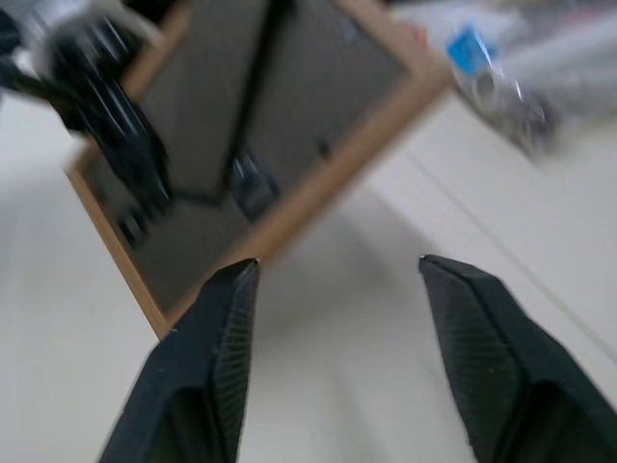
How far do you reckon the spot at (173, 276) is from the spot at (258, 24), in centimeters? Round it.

Approximately 11 centimeters.

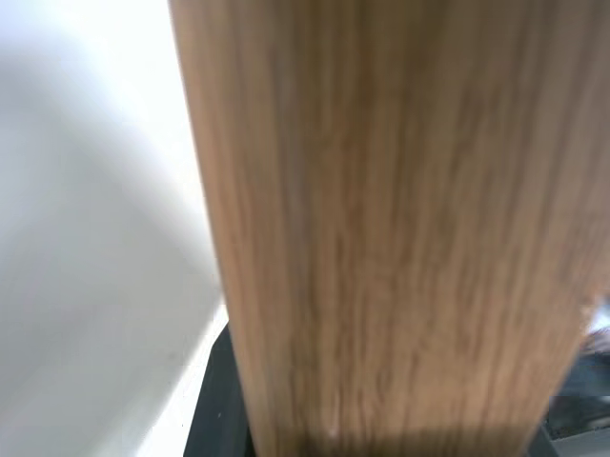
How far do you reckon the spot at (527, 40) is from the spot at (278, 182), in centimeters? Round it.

Approximately 3 centimeters.

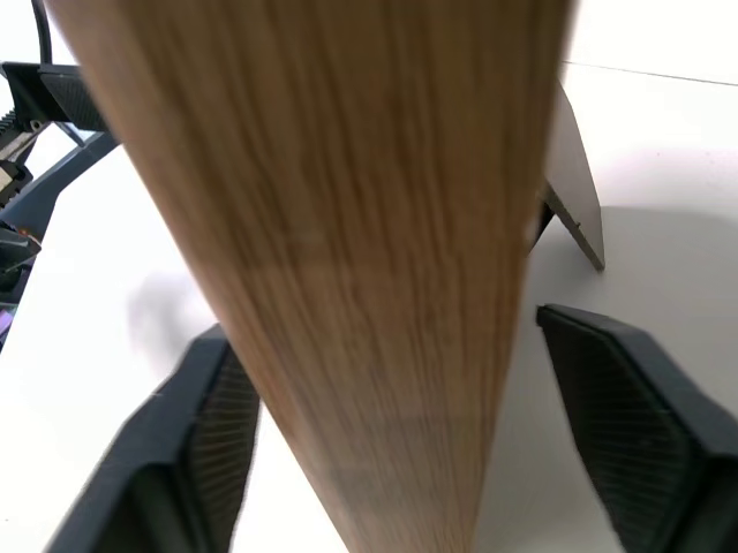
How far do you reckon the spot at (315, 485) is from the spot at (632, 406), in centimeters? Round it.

Approximately 5 centimeters.

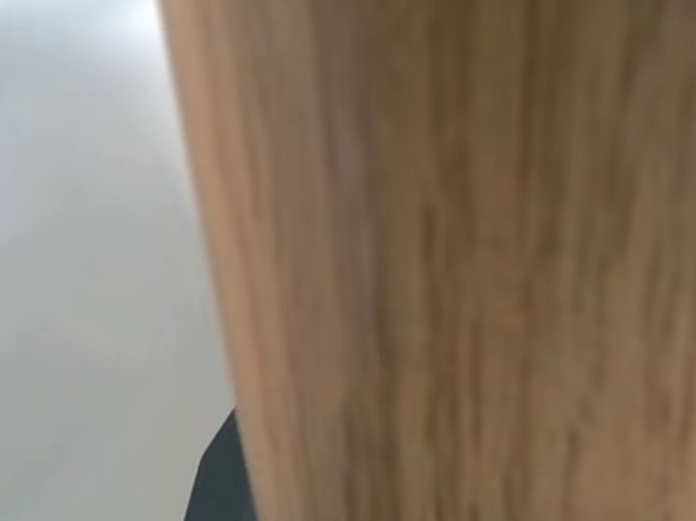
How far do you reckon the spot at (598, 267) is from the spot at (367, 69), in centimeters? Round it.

Approximately 2 centimeters.

